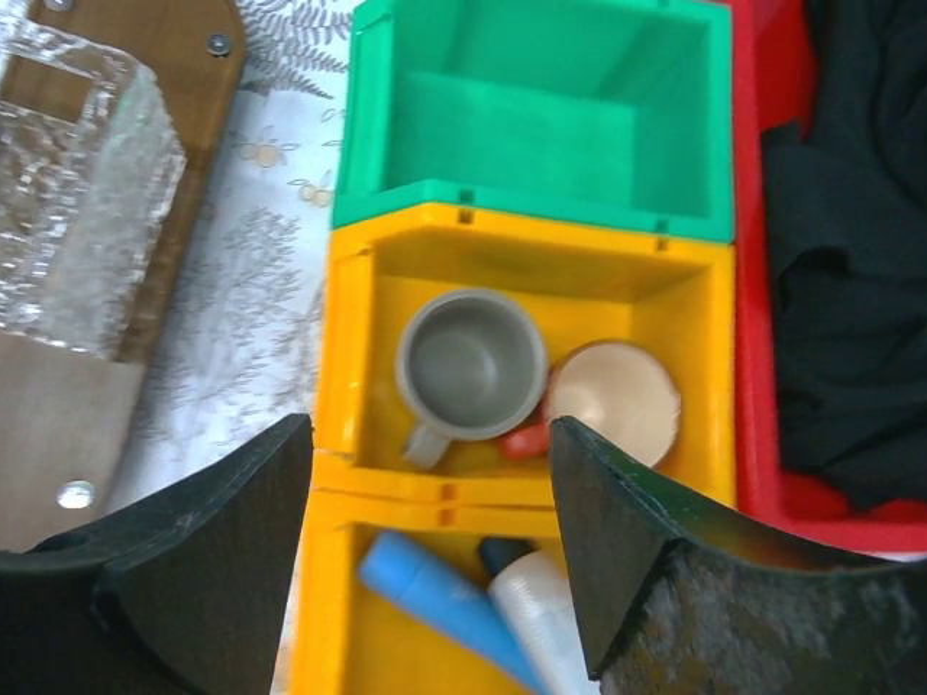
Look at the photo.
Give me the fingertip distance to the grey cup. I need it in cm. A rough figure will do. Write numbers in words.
fifteen centimetres
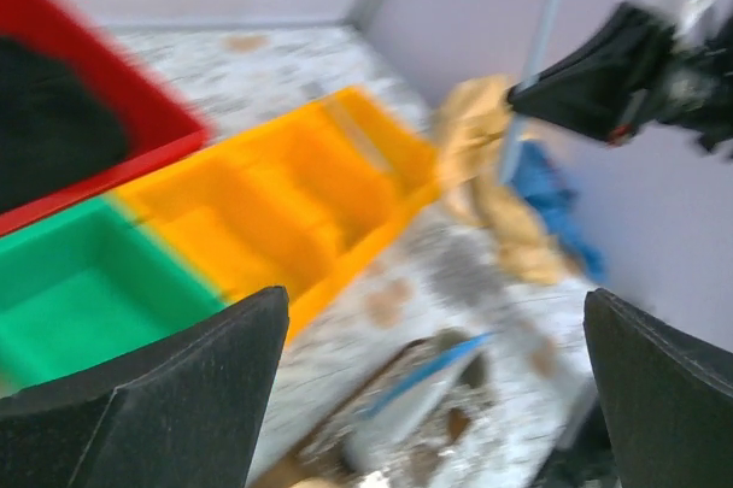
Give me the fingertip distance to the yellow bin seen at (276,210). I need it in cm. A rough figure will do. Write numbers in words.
thirty-seven centimetres
